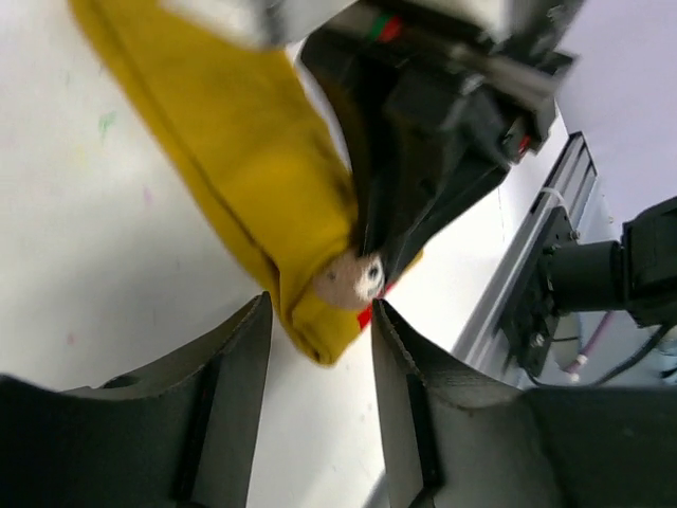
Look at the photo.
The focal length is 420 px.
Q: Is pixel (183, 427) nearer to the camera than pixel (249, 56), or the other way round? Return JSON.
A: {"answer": "pixel (183, 427)"}
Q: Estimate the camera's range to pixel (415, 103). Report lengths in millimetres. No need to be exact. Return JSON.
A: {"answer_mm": 111}
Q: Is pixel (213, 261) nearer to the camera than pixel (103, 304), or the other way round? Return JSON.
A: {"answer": "pixel (103, 304)"}
